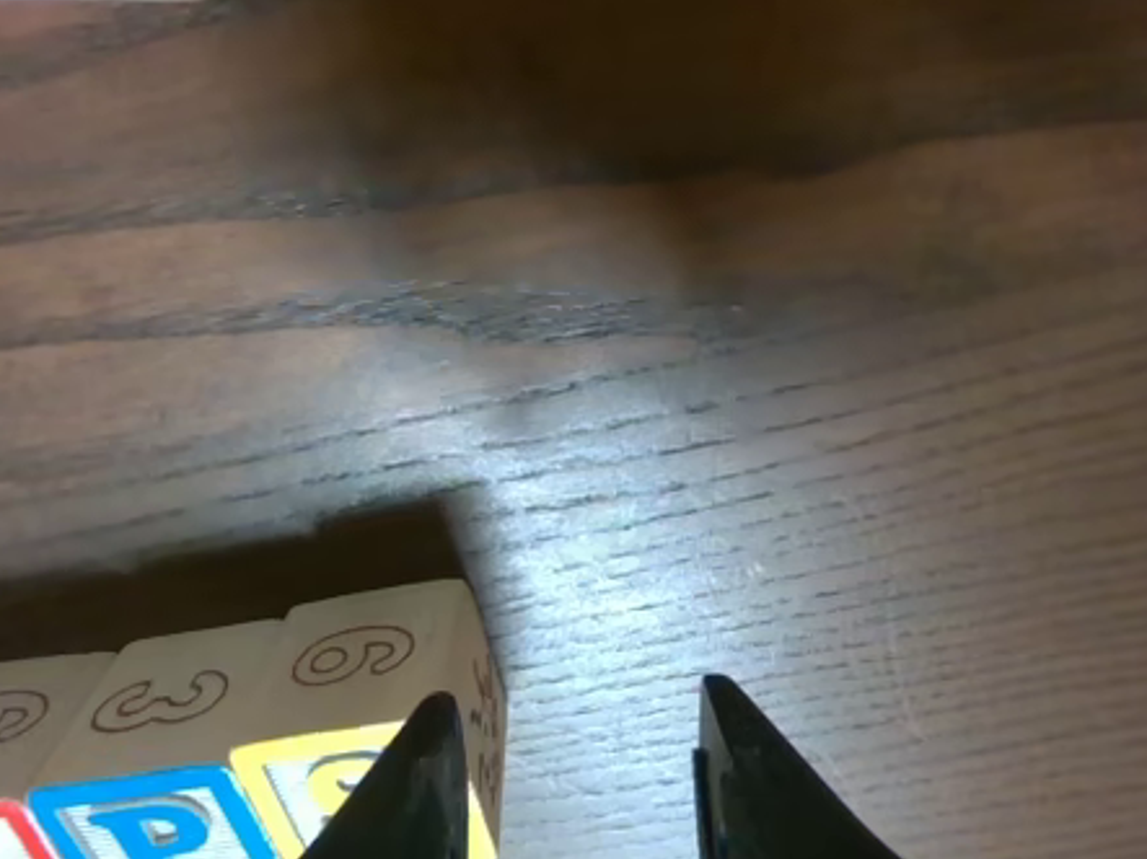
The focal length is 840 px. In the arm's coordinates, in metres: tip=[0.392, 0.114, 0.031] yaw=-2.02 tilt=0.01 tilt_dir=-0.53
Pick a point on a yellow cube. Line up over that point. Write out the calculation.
Yellow cube: pixel (374, 702)
Spot straight below the gripper: (559, 570)
Gap right in the picture ≈ -0.024 m
Gap up in the picture ≈ -0.005 m
Picture right, in the arm's axes = (cos(yaw), sin(yaw)) = (cos(-2.02), sin(-2.02)) = (-0.434, -0.901)
Picture up, in the arm's axes = (-sin(yaw), cos(yaw)) = (0.901, -0.434)
Move = gap right × picture right + gap up × picture up = -0.024 × (-0.434, -0.901) + (-0.005) × (0.901, -0.434) = (0.006, 0.024) m
Target = tip + move = (0.392, 0.114) + (0.006, 0.024) = (0.398, 0.138) m
Length of the move = √(0.006² + 0.024²) = 0.025 m
Lined up already (within 0.02 m)? 0.025 ≥ 0.02, so no
